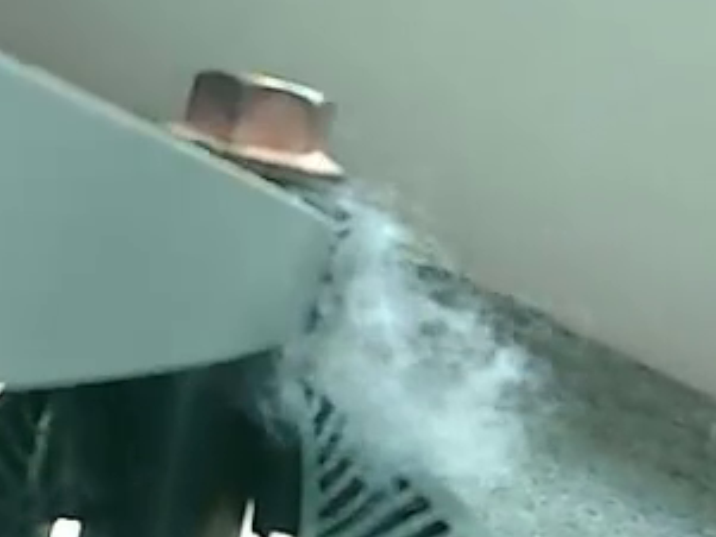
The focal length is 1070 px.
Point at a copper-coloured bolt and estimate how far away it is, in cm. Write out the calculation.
Location: (260, 119)
Endpoints: (188, 98), (326, 143)
Size in pixels = √((326 − 188)² + (143 − 98)²) = 145 px
True size ≈ 1.6 cm
Depth = focal length × true size / size in pixels = 1070 × 1.6 / 145 = 11.8 cm
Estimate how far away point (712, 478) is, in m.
0.400
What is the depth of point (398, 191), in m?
0.530
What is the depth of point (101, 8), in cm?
62.7
